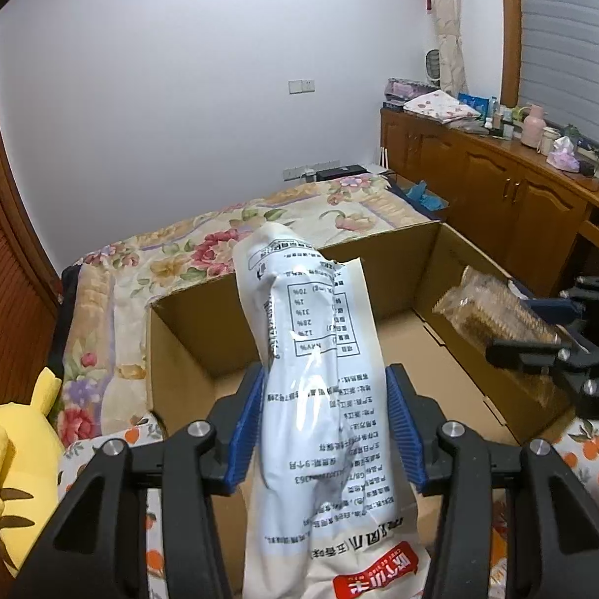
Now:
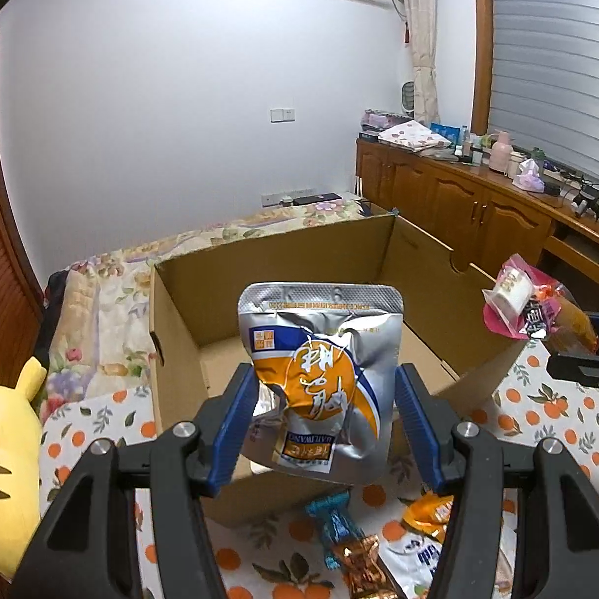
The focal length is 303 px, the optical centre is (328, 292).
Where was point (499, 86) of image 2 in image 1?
[529, 57]
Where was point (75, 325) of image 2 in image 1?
[89, 326]
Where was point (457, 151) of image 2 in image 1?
[488, 124]
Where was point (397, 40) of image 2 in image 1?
[419, 6]
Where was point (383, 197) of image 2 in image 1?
[410, 169]
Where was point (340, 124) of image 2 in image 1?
[363, 93]
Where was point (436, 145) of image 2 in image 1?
[465, 117]
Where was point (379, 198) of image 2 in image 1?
[405, 169]
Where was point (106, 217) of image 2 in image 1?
[121, 200]
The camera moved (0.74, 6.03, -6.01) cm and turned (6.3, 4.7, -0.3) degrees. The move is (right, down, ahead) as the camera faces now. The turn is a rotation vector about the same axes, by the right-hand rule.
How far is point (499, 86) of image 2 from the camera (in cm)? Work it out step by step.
Same point in image 1: (529, 57)
Lens distortion: too large to triangulate
Depth by eye ≈ 132.5 cm
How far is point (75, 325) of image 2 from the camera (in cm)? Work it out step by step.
Same point in image 1: (89, 326)
Lens distortion: too large to triangulate
Depth by eye ≈ 60.6 cm
